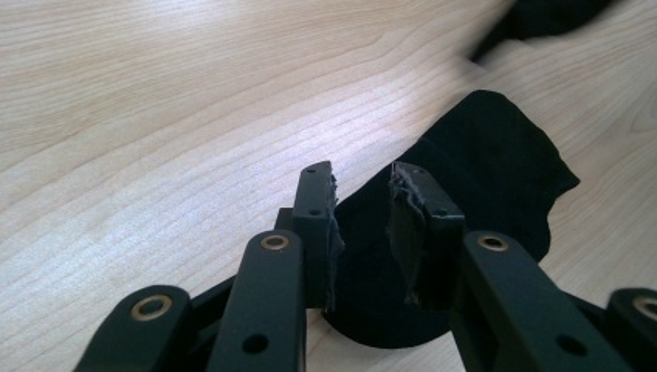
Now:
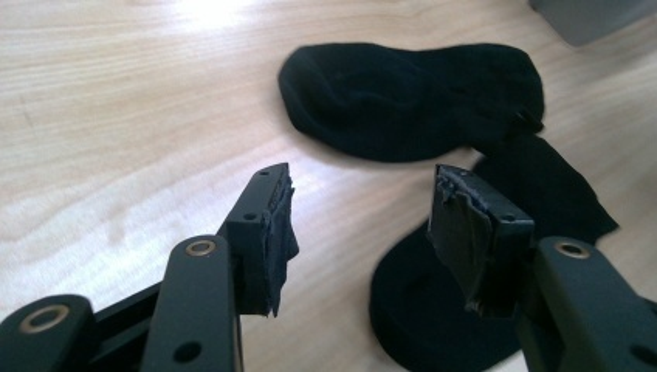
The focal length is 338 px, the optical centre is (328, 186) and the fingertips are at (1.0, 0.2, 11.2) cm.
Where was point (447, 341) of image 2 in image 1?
[395, 309]
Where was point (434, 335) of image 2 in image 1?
[382, 303]
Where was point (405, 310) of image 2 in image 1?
[351, 279]
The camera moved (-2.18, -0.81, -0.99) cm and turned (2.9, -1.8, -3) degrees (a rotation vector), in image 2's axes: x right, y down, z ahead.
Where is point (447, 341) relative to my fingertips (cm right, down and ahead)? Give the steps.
In image 1: (395, 309)
Lens distortion: small
Corrected for the turn = (395, 309) rotated by (-2.9, 1.8, 3) degrees = (400, 333)
Shift in x = 400 − 447 = -47 px
Pixels from centre = 400 − 328 = 72 px
Depth = (focal length × move right − pixels from centre × move ahead) ÷ shift = (338 × (-2.18) − 72 × (-0.99)) ÷ (-47) = (-736.84 − (-71.28)) ÷ (-47) = -665.56 ÷ (-47) = 14.2 cm
Right of the camera = (x − centre x) × depth ÷ focal length = (447 − 328) × 14.2 ÷ 338 = 5.0 cm
Down from the camera = (y − centre y) × depth ÷ focal length = (341 − 186) × 14.2 ÷ 338 = 6.5 cm
Offset = (right, down, depth) − fingertips = (5.0, 6.5, 14.2) − (1.0, 0.2, 11.2) = (4.0, 6.3, 3.0) cm
Would the fingertips close on that exact spot? no
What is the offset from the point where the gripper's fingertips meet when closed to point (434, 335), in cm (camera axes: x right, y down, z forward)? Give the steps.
In image 1: (382, 303)
Lens distortion: small
Corrected for the turn = (382, 303) rotated by (-2.9, 1.8, 3) degrees = (387, 326)
Shift in x = 387 − 434 = -47 px
Pixels from centre = 387 − 328 = 59 px
Depth = (focal length × move right − pixels from centre × move ahead) ÷ shift = (338 × (-2.18) − 59 × (-0.99)) ÷ (-47) = (-736.84 − (-58.41)) ÷ (-47) = -678.43 ÷ (-47) = 14.4 cm
Right of the camera = (x − centre x) × depth ÷ focal length = (434 − 328) × 14.4 ÷ 338 = 4.5 cm
Down from the camera = (y − centre y) × depth ÷ focal length = (335 − 186) × 14.4 ÷ 338 = 6.3 cm
Offset = (right, down, depth) − fingertips = (4.5, 6.3, 14.4) − (1.0, 0.2, 11.2) = (3.5, 6.1, 3.2) cm
Would the fingertips close on that exact spot? no
